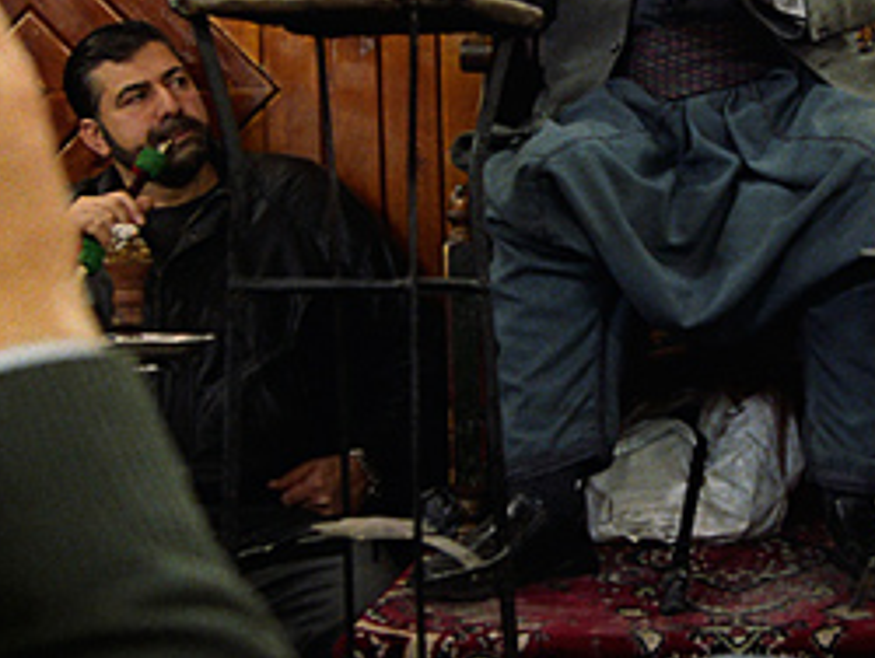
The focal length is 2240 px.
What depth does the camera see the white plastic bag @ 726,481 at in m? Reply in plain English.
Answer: 2.75 meters, roughly.
